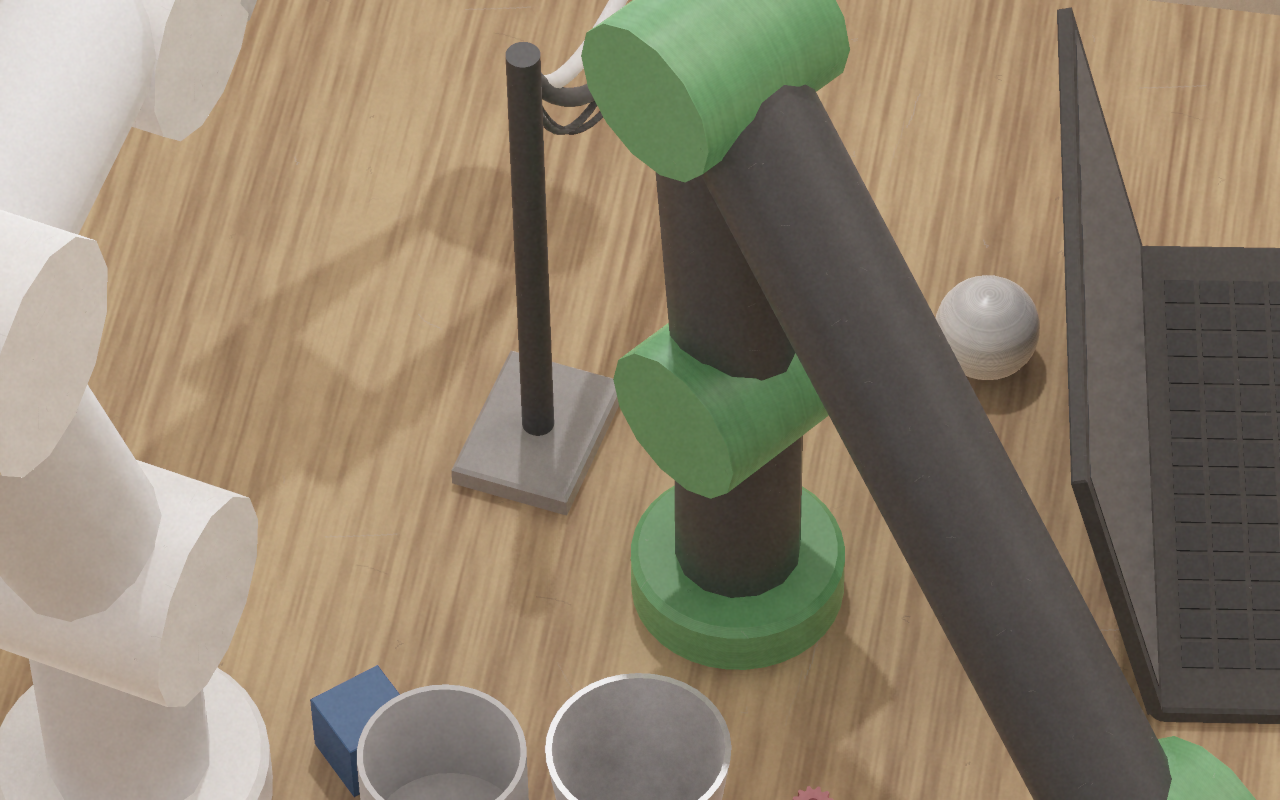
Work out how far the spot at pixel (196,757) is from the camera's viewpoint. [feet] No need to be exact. 8
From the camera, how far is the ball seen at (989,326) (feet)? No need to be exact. 9
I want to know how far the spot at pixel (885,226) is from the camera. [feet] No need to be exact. 8
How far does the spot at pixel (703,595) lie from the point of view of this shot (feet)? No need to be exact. 9
